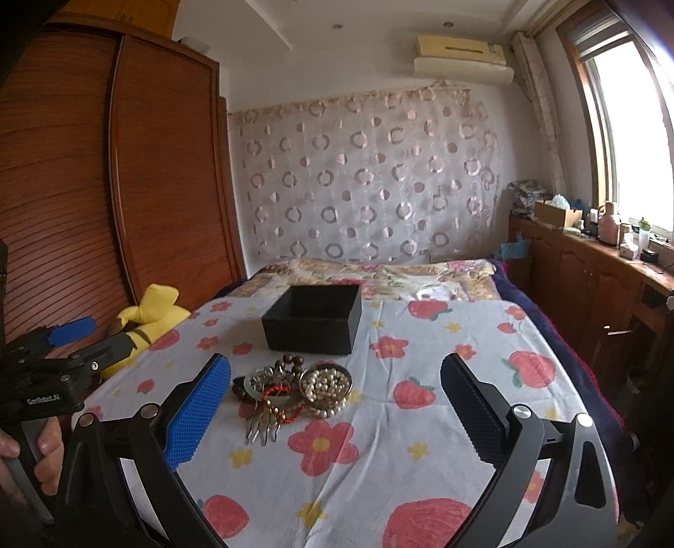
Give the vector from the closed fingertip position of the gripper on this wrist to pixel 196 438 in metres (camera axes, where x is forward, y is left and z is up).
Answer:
(-0.061, 0.049, -0.017)

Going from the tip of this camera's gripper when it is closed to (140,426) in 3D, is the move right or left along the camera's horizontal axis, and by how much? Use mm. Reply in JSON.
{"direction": "left", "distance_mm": 58}

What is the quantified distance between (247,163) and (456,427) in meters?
2.472

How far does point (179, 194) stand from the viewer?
0.980 meters

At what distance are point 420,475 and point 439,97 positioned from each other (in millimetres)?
2365

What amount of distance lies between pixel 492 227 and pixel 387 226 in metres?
0.937

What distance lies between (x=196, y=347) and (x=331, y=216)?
192.3cm

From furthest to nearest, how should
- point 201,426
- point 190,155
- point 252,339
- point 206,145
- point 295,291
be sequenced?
point 206,145, point 190,155, point 295,291, point 252,339, point 201,426

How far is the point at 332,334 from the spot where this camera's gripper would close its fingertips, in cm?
21.3

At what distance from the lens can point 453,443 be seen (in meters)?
0.193

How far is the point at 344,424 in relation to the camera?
23.9 centimetres

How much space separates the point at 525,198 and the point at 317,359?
6.977 ft

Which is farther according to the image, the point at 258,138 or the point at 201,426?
the point at 258,138

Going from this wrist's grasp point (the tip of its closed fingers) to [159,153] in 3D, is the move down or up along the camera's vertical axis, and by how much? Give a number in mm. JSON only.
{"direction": "up", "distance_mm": 594}

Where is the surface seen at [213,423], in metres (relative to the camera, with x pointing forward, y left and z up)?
(0.241, 0.139, -0.158)

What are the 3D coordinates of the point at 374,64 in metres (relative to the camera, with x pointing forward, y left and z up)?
(1.604, -0.328, 1.871)

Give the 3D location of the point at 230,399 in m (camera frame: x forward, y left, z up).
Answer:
(0.280, 0.130, -0.142)

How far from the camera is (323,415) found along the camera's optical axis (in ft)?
0.818

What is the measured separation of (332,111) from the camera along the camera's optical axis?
1.836 m

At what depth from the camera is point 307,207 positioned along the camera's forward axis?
2185 mm

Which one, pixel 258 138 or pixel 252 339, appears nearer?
pixel 252 339

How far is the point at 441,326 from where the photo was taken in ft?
1.278

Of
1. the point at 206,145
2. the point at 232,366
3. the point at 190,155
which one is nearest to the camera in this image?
the point at 232,366

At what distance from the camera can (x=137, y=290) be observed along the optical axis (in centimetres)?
77.0

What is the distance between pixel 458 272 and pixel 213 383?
1390mm

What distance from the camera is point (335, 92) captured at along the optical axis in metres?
1.773

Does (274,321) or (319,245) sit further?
(319,245)
